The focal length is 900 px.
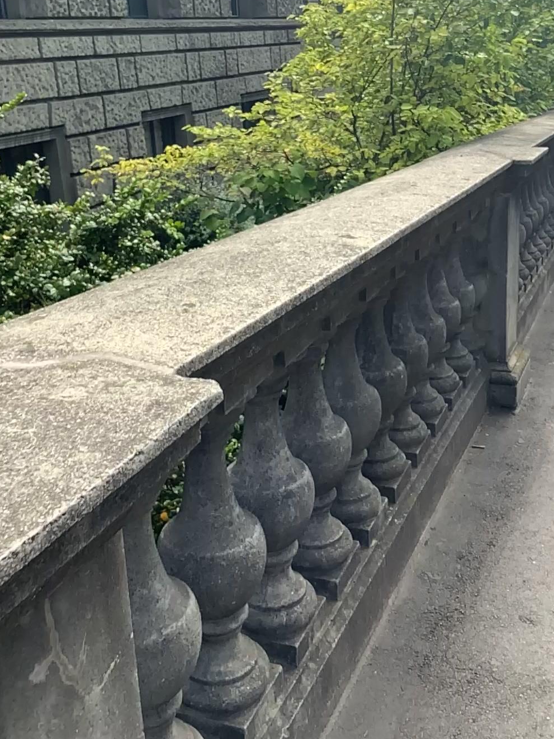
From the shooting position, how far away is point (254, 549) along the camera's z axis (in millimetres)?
1638

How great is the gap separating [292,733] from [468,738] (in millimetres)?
410

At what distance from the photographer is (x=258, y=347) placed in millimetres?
1531

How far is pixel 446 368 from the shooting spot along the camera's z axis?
3255 mm

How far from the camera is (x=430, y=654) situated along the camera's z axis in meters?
2.26

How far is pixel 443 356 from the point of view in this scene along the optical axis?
3.21 meters

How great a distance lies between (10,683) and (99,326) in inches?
17.9

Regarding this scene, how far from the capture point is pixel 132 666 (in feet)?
3.71

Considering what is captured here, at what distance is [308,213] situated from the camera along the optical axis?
2079 millimetres

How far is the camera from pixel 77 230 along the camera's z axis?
2845 millimetres

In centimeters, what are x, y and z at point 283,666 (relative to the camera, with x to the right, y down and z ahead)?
(1, 60, 187)

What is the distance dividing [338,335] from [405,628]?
0.80m

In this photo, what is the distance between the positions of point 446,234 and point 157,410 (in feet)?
7.61

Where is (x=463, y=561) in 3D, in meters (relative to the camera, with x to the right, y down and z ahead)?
(0.55, 0.56, 2.65)

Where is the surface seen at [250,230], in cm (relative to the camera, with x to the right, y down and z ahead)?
(-6, -29, 188)

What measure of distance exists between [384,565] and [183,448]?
152 centimetres

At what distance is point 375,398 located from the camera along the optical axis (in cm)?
247
